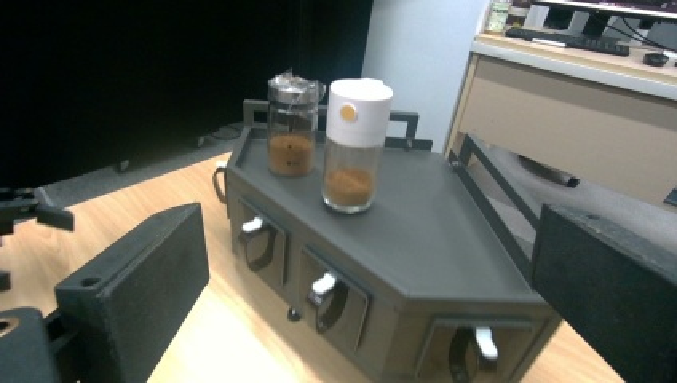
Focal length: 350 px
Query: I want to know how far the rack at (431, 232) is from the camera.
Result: Close to 36.3 cm.
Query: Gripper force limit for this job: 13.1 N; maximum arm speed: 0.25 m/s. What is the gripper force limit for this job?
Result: 13.1 N
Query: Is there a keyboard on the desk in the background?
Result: Yes, there is.
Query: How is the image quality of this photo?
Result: The picture is a little soft and grainy, with a very dark area at the upper left and bright patches on the table.
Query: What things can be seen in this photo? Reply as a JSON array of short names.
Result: ["jar with a white lid", "jar with a metallic lid", "dark grey rack with handles", "wooden table", "black gripper fingers", "keyboard", "desk"]
